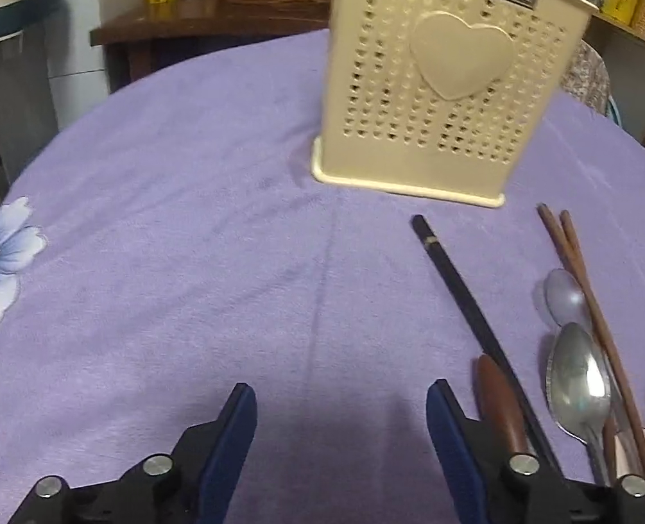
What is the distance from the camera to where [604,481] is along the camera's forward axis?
120mm

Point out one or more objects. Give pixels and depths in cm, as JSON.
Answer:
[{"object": "utensil holder", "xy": [444, 83], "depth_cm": 18.8}]

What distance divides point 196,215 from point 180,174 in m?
0.044

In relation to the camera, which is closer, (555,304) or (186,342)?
(186,342)

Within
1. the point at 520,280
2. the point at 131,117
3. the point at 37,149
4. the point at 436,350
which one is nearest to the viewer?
the point at 436,350

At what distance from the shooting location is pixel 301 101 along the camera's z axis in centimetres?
32.2

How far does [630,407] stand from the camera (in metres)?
0.141

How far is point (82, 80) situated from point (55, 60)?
9.5 cm

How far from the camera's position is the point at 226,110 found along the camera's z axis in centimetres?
30.0

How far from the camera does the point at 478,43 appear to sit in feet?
0.548

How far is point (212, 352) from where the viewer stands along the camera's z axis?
15.4 cm

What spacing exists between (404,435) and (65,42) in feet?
3.262

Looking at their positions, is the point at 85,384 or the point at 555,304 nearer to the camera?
the point at 85,384

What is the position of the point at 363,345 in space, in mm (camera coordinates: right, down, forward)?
(17, 35, 164)

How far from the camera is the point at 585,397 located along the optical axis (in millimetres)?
138

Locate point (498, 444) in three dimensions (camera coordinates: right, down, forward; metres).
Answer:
(0.042, 0.043, 0.080)

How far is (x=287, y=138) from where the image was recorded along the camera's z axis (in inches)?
10.82

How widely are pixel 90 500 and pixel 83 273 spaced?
0.136 meters
